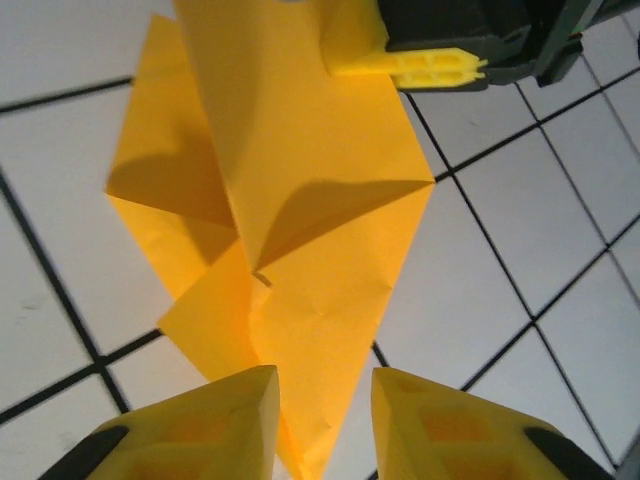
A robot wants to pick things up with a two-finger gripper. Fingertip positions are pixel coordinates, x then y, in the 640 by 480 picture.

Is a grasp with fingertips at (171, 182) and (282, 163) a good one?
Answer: Yes

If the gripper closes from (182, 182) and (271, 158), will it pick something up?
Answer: Yes

